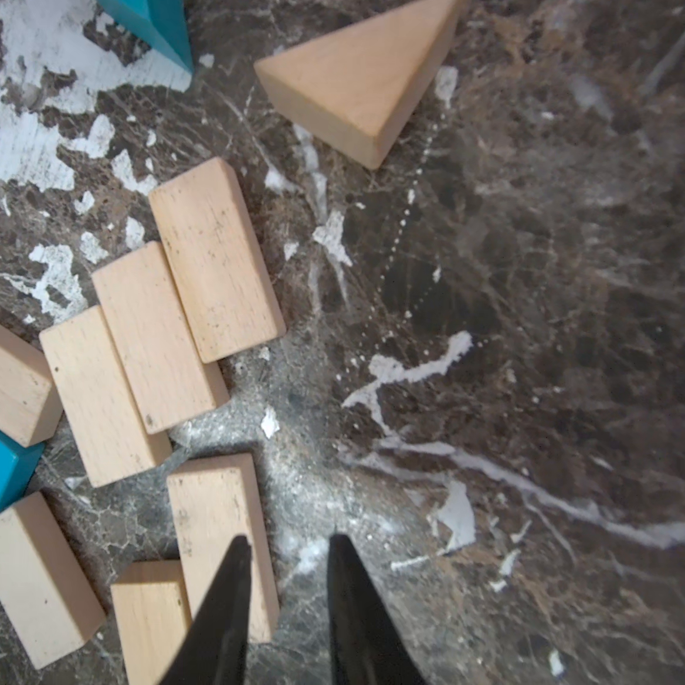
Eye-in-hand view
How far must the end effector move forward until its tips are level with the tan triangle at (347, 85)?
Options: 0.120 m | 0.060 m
0.060 m
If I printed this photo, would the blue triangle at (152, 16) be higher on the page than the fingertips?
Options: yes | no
yes
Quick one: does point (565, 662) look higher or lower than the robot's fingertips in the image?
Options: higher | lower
lower
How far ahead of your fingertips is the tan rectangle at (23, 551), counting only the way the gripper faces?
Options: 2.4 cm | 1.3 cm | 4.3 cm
4.3 cm
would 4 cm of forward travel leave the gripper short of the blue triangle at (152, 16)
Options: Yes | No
Yes
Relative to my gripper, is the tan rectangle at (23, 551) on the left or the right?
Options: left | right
left
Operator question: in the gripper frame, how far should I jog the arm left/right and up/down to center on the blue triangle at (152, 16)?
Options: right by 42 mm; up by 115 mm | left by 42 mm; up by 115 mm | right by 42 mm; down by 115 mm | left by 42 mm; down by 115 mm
left by 42 mm; up by 115 mm
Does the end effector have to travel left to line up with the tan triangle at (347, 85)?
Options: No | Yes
No
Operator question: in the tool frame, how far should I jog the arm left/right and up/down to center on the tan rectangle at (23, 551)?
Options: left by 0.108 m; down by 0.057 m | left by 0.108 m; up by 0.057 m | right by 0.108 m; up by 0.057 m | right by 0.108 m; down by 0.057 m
left by 0.108 m; down by 0.057 m
